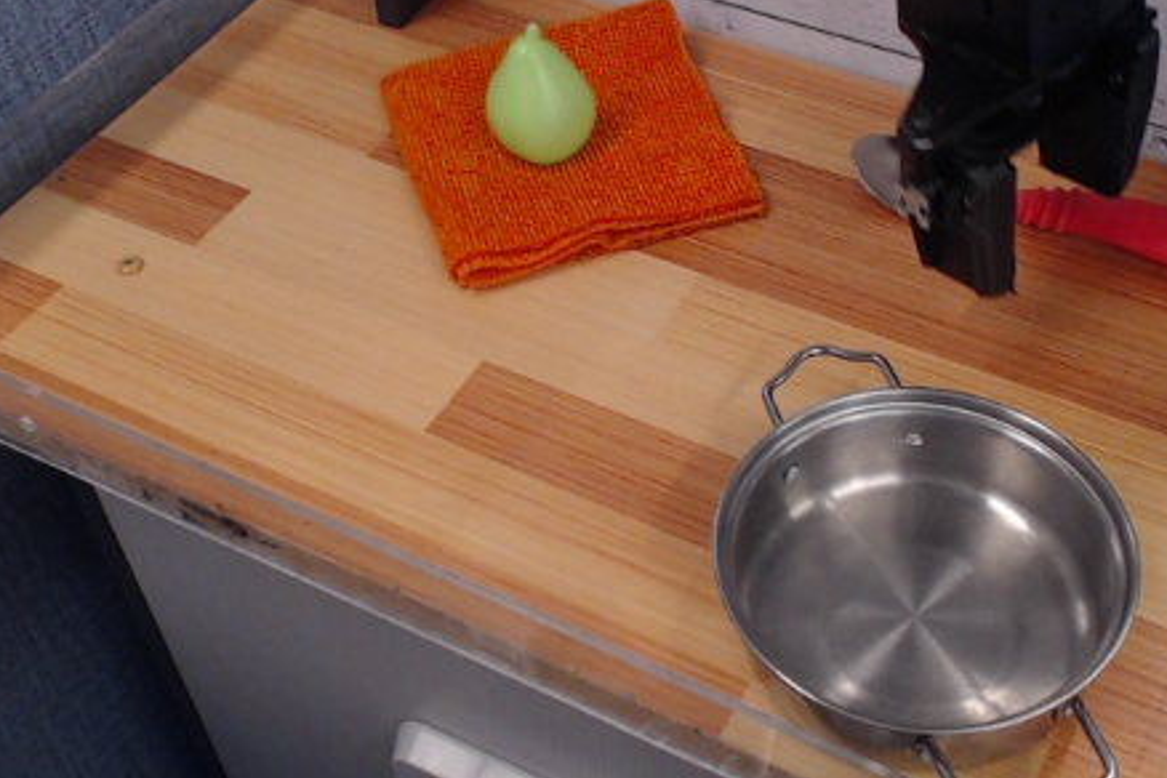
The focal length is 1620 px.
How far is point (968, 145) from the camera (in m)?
0.410
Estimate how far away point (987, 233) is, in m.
0.419
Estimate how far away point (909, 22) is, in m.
0.433
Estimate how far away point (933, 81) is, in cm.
41.3
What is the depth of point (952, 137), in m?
0.413
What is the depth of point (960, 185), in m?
0.413
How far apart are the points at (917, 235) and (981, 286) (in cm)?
2.2
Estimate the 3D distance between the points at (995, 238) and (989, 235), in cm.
0.4
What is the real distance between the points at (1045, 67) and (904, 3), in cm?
4.4
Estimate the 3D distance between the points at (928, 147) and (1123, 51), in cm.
7.7
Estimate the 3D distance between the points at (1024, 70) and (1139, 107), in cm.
5.7
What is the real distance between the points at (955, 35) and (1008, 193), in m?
0.044
